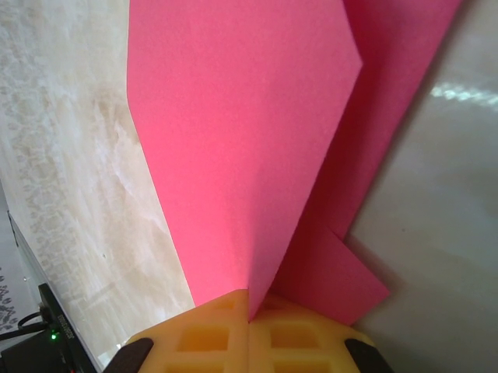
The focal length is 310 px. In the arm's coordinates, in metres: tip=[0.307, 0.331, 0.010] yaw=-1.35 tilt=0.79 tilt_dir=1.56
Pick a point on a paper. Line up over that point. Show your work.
Paper: pixel (242, 133)
Where the gripper would land: (251, 305)
Gap right in the picture ≈ 0.001 m
Gap up in the picture ≈ 0.052 m
Picture right, in the arm's axes = (cos(yaw), sin(yaw)) = (cos(-1.35), sin(-1.35)) = (0.219, -0.976)
Picture up, in the arm's axes = (-sin(yaw), cos(yaw)) = (0.976, 0.219)
Move = gap right · picture right + gap up · picture up = 0.001 · (0.219, -0.976) + 0.052 · (0.976, 0.219) = (0.051, 0.010) m
Target = tip + move = (0.307, 0.331) + (0.051, 0.010) = (0.358, 0.341) m
Distance to move = √(0.051² + 0.010²) = 0.052 m
Already lined up (within 0.02 m)? 0.052 ≥ 0.02, so no
